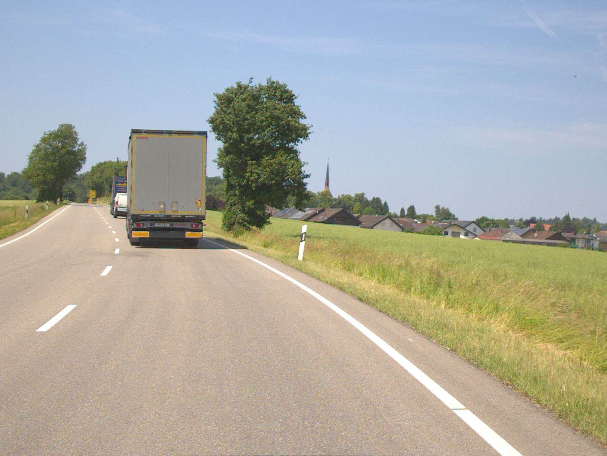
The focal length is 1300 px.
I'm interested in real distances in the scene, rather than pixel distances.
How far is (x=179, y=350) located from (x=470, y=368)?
10.4 feet

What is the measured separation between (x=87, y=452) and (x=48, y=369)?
4022 mm

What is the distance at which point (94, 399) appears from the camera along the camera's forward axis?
10.3 meters

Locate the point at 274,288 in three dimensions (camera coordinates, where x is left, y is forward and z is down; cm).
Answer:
(54, 2372, 110)

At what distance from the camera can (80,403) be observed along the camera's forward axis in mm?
10035

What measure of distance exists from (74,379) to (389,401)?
2862mm

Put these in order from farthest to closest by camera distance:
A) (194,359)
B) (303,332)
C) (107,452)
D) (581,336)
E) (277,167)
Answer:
(277,167) → (581,336) → (303,332) → (194,359) → (107,452)

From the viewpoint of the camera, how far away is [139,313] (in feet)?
58.8

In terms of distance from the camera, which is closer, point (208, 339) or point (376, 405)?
point (376, 405)

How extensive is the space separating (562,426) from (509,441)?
0.73m

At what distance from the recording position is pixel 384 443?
333 inches

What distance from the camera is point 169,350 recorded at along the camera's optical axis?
44.7ft

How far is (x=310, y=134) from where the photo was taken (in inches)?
3078

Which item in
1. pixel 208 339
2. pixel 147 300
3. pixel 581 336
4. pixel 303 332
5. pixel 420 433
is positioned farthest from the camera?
pixel 147 300

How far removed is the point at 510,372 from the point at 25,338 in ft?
18.9

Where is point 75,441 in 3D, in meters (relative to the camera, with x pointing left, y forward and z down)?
(1.49, 8.43, 1.38)

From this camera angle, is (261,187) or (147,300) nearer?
(147,300)

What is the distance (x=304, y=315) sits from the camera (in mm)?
17916

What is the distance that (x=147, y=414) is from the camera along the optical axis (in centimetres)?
943

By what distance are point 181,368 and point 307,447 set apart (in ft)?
13.4

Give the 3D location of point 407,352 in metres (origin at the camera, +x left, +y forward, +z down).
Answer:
(-1.08, 13.59, 1.29)

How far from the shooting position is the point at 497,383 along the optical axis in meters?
11.3
